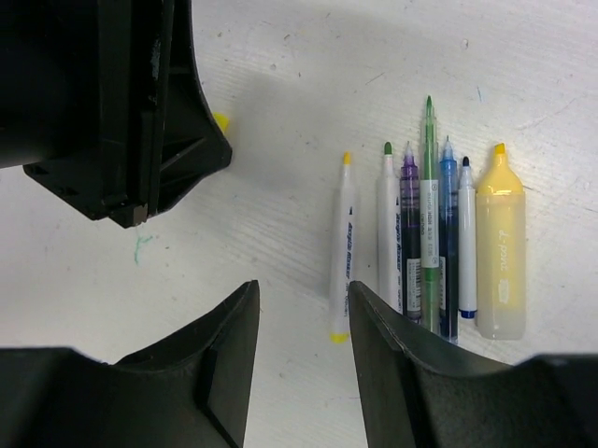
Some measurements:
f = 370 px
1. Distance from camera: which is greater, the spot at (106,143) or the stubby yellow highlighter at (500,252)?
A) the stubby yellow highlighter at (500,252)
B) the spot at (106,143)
A)
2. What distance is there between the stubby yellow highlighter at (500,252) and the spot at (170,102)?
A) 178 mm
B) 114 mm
A)
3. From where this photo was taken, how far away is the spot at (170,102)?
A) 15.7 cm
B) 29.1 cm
A)
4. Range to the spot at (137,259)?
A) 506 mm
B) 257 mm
B)
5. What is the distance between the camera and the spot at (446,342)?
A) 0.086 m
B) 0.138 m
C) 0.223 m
A)
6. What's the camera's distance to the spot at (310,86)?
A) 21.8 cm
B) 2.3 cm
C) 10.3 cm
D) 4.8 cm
A)
